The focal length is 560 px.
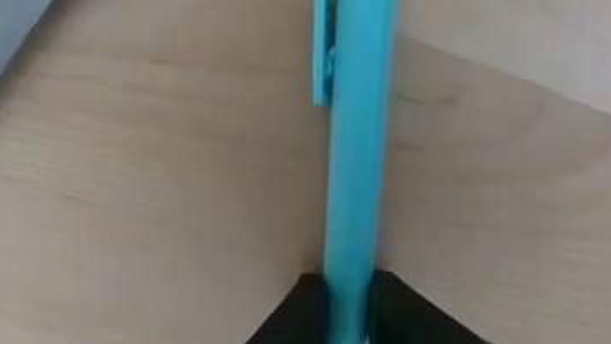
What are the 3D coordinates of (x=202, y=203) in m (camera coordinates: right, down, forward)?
(-0.017, 0.005, 0.089)

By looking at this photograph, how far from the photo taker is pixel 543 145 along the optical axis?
0.09 m

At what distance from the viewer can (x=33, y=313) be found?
0.297ft

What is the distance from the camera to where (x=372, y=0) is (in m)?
0.08

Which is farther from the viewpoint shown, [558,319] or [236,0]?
[558,319]

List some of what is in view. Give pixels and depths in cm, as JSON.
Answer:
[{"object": "teal pen", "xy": [351, 92], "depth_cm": 8.7}]

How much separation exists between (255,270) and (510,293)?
4.6 centimetres

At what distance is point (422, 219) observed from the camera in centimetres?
9.5

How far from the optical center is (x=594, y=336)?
0.10 metres

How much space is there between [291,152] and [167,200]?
0.070 ft

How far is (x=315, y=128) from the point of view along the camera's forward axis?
0.292 ft

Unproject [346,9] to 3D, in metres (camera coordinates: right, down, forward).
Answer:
(0.006, -0.024, 0.084)

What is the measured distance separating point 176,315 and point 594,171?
0.08 metres

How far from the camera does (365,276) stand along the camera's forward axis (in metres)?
0.10

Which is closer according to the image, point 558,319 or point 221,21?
point 221,21

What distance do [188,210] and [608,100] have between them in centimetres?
7.2

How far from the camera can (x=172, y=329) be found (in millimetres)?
94
